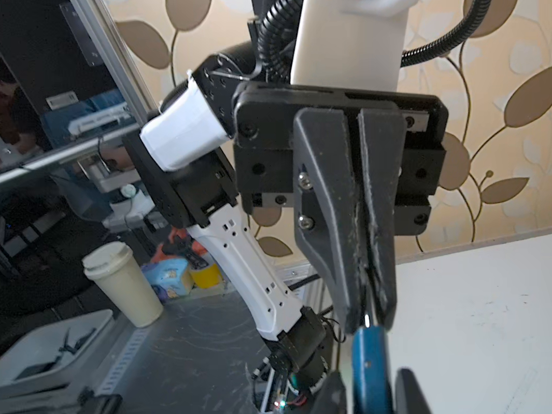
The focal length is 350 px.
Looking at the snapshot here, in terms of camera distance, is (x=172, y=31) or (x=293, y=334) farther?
(x=172, y=31)

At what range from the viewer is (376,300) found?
0.107 m

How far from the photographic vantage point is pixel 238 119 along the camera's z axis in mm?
159

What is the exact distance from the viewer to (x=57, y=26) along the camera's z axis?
83.3 centimetres

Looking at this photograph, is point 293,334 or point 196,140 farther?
point 293,334

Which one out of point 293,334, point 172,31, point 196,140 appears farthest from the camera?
point 172,31

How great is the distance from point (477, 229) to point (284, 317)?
20.60 inches

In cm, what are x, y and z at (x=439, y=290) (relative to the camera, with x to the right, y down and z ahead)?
(33.5, 16.4, 66.6)

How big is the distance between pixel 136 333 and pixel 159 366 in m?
0.147

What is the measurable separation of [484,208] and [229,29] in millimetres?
653

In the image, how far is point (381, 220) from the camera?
0.392 feet

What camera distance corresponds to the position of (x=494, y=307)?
1.898 feet

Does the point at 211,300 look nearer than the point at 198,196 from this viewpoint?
No

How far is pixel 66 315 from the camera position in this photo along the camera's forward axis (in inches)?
65.96

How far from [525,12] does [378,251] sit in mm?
678

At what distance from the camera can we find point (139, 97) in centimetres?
78.4

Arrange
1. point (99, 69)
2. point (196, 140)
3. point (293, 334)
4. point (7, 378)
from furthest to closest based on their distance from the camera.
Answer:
1. point (7, 378)
2. point (99, 69)
3. point (293, 334)
4. point (196, 140)

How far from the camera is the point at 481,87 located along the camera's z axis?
0.606m

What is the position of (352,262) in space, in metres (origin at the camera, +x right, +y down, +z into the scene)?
(0.025, 0.017, 0.112)

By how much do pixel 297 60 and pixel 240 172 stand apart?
6.0 centimetres

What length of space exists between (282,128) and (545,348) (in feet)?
1.939

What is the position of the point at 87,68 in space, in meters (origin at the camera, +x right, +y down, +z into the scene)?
(-0.388, -0.284, 0.883)

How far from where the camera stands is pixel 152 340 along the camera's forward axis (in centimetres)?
90.7
